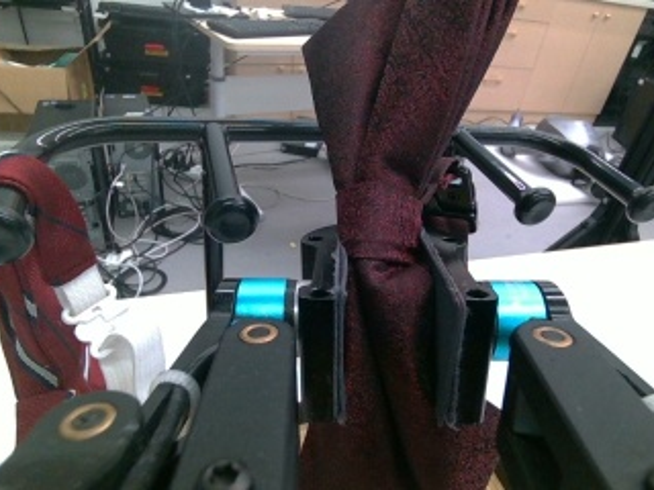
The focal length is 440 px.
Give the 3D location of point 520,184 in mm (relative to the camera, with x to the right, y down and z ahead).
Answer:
(55, -17, 125)

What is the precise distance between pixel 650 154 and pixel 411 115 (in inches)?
57.01

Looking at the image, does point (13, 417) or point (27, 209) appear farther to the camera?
point (13, 417)

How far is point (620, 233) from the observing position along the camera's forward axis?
1.323 meters

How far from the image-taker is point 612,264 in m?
0.468

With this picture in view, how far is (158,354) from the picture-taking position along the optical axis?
0.127 meters

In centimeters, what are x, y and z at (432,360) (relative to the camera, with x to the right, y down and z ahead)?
(2.0, 2.2, 8.3)

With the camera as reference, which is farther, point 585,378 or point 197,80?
point 197,80

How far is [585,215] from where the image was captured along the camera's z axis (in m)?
1.973

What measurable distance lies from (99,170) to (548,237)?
1672mm

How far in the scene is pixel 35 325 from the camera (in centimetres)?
12.3

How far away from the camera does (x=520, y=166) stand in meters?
2.290

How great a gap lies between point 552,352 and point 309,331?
1.54 inches

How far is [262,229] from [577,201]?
1498 mm

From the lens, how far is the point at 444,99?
0.259 ft

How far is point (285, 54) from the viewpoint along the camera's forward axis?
121.2 centimetres

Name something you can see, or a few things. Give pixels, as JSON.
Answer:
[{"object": "dark red tie", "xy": [395, 154]}]

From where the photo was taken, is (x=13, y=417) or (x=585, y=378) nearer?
(x=585, y=378)
